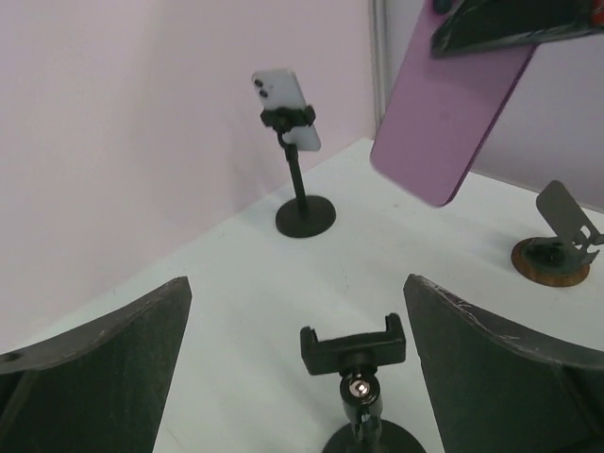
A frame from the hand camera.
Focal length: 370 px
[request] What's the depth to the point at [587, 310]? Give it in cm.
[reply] 45.1 cm.
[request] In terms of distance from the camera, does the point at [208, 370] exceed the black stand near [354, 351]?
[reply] Yep.
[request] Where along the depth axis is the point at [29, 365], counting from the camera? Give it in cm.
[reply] 6.0 cm.
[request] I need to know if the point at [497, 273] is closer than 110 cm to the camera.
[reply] Yep.
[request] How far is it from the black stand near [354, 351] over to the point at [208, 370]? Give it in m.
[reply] 0.291 m.
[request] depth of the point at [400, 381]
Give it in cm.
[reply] 42.4 cm.
